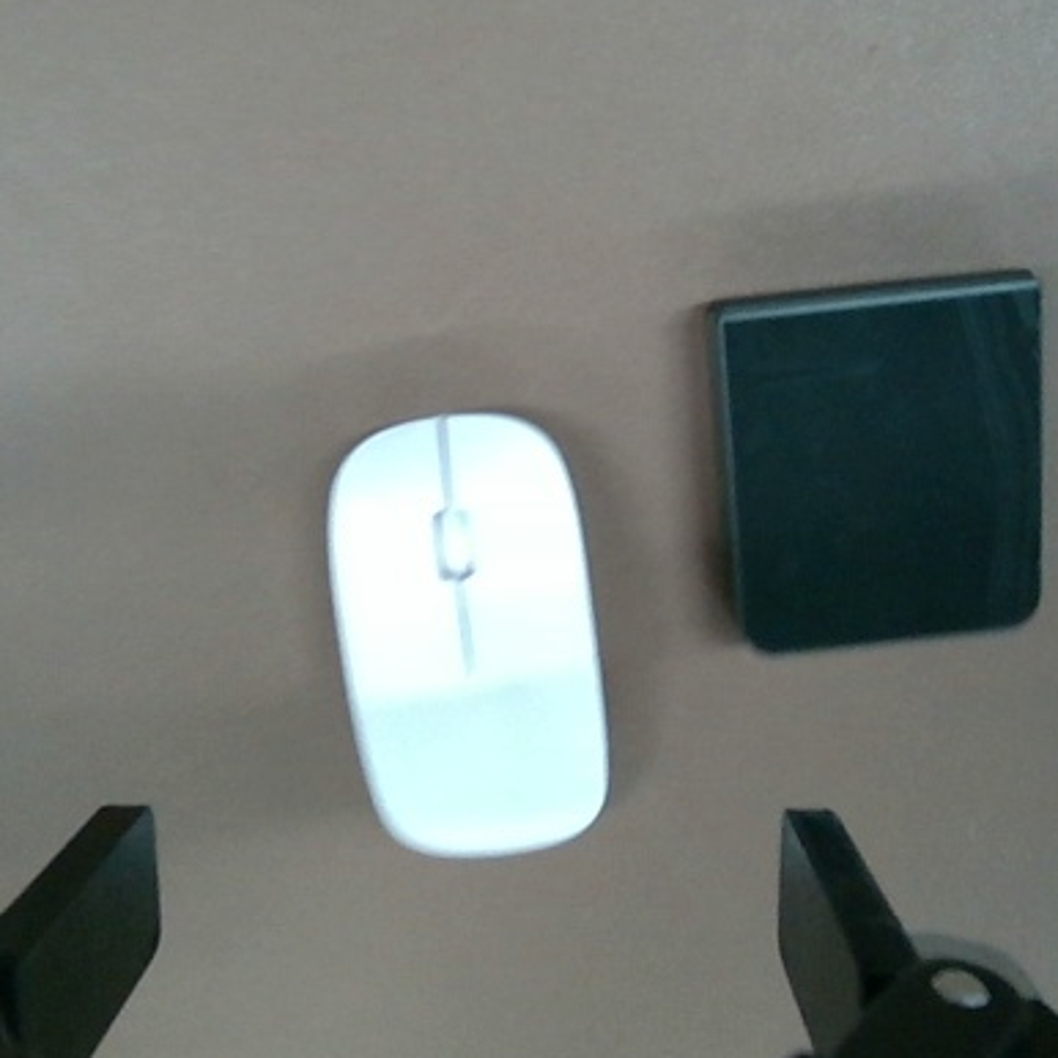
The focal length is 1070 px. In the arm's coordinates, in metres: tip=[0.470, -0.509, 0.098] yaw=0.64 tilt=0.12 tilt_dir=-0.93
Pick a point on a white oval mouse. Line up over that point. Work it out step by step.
White oval mouse: at (467, 664)
Where the gripper would land: (489, 671)
Gap right in the picture ≈ -0.005 m
Gap up in the picture ≈ 0.001 m
Picture right, in the arm's axes = (cos(yaw), sin(yaw)) = (cos(0.64), sin(0.64)) = (0.802, 0.597)
Picture up, in the arm's axes = (-sin(yaw), cos(yaw)) = (-0.597, 0.802)
Move = gap right · picture right + gap up · picture up = -0.005 · (0.802, 0.597) + 0.001 · (-0.597, 0.802) = (-0.005, -0.002) m
Goal = tip + move = (0.470, -0.509) + (-0.005, -0.002) = (0.465, -0.511) m
Distance to move = √((-0.005)² + (-0.002)²) = 0.005 m
Lined up before the move (within 0.02 m)? 0.005 < 0.02, so yes
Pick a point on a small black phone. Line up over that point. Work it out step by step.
Small black phone: at (883, 464)
Where the gripper would land: (489, 671)
Gap right in the picture ≈ 0.090 m
Gap up in the picture ≈ 0.044 m
Picture right, in the arm's axes = (cos(yaw), sin(yaw)) = (cos(0.64), sin(0.64)) = (0.802, 0.597)
Picture up, in the arm's axes = (-sin(yaw), cos(yaw)) = (-0.597, 0.802)
Move = gap right · picture right + gap up · picture up = 0.090 · (0.802, 0.597) + 0.044 · (-0.597, 0.802) = (0.046, 0.089) m
Goal = tip + move = (0.470, -0.509) + (0.046, 0.089) = (0.516, -0.420) m
Distance to move = √(0.046² + 0.089²) = 0.100 m
Lined up before the move (within 0.02 m)? 0.100 ≥ 0.02, so no
